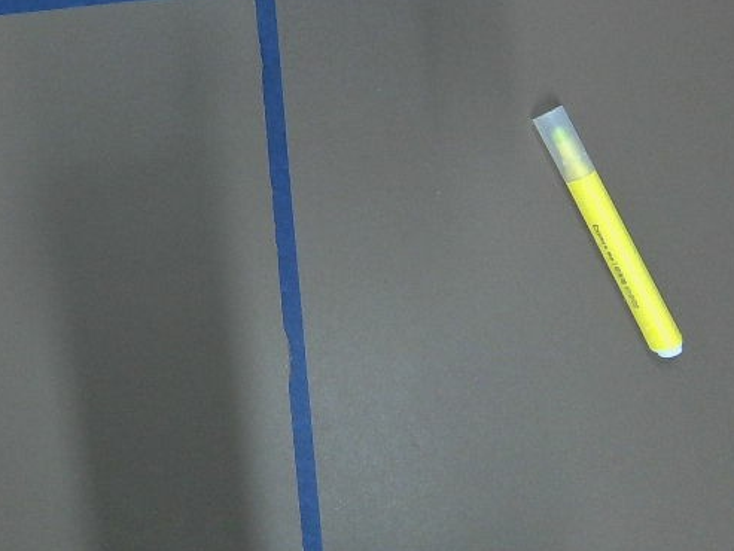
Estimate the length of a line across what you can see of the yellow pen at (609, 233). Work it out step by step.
Physical size ≈ 13.5 cm
Endpoints: (547, 112), (673, 357)
Size in pixels = √((673 − 547)² + (357 − 112)²) = 276 px
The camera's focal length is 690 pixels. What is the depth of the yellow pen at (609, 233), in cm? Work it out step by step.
Depth = focal length × physical size ÷ size in pixels = 690 × 13.5 ÷ 276 = 33.8 cm
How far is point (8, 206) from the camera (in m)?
0.36
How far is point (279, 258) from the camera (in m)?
0.35
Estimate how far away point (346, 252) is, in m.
0.35
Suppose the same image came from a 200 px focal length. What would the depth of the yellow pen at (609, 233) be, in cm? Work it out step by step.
Depth = focal length × physical size ÷ size in pixels = 200 × 13.5 ÷ 276 = 9.8 cm
